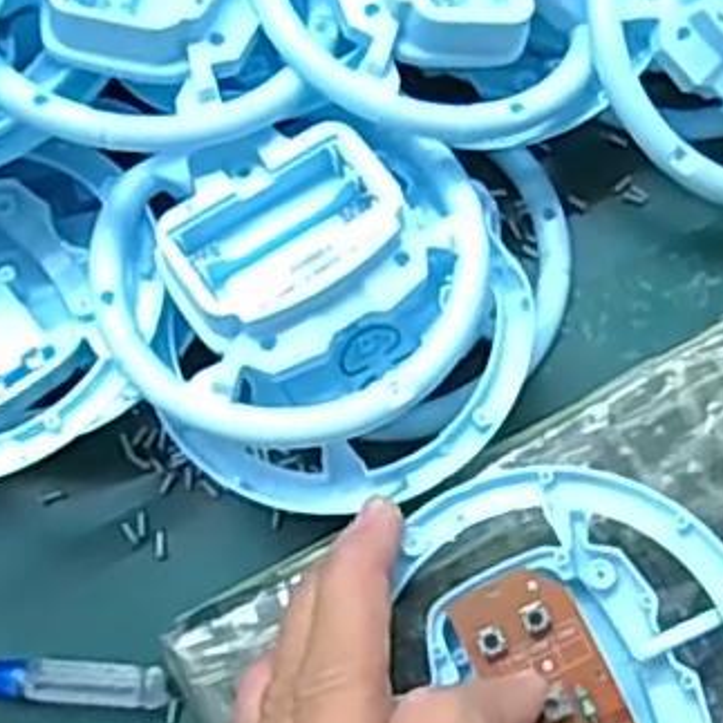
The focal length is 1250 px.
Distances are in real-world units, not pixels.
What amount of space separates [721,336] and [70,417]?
174 millimetres

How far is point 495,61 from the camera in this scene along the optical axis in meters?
0.336

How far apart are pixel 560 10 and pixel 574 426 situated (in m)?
0.117

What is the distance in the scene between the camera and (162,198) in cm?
35.0

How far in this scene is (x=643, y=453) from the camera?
1.092ft

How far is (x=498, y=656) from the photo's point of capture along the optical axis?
306mm

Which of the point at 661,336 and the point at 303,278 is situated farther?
the point at 661,336

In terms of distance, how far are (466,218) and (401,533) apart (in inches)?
3.41

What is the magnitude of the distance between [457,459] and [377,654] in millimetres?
66

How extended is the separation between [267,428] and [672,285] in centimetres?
12.9

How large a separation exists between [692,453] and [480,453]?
2.22 inches

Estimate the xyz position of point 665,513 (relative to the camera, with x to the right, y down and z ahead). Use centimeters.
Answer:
(7.5, 3.7, 30.8)

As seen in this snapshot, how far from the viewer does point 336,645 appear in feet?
0.922

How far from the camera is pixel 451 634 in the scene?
31.3 centimetres

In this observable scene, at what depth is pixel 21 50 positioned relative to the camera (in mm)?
337

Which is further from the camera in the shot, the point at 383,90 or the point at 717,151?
the point at 717,151

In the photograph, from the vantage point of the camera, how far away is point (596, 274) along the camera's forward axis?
0.368 m

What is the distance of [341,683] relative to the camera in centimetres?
27.5

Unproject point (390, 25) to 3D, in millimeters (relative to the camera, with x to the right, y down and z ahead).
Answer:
(8, -89, 324)

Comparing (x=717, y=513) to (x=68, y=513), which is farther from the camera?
(x=68, y=513)

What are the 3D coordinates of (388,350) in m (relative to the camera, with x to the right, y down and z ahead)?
(0.007, -0.003, 0.342)
